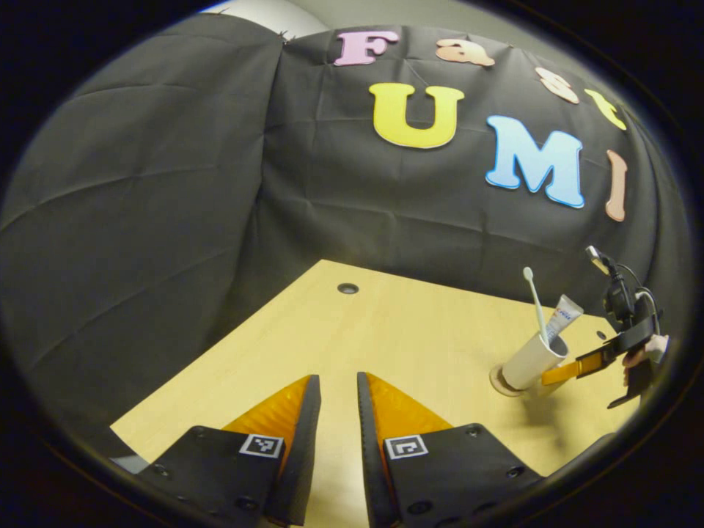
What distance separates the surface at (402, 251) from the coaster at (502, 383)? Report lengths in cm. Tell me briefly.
65.3 centimetres or so.
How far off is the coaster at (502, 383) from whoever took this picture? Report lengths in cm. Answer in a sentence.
The coaster at (502, 383) sits about 34.1 centimetres away.
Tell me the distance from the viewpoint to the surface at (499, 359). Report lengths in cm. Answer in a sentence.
The surface at (499, 359) sits about 42.1 centimetres away.
